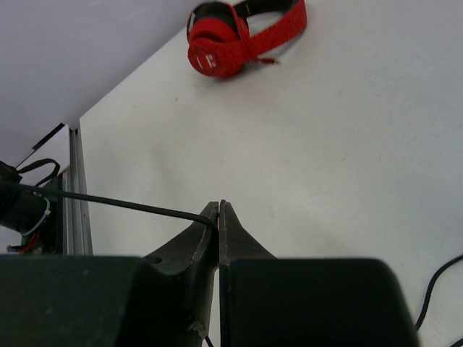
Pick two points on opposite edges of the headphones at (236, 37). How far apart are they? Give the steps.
Real span: about 15.2 cm
Edges: (187, 40), (296, 35)
Span in the image = sqrt((296 - 187)^2 + (40 - 35)^2) = 109 px
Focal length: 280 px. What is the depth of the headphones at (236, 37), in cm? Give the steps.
Depth = focal length * real span / span in the image = 280 * 15.2 / 109 = 39.0 cm
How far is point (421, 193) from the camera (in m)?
0.21
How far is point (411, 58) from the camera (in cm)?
28.3
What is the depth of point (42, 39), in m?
0.58
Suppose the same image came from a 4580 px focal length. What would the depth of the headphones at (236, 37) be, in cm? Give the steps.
Depth = focal length * real span / span in the image = 4580 * 15.2 / 109 = 638.7 cm
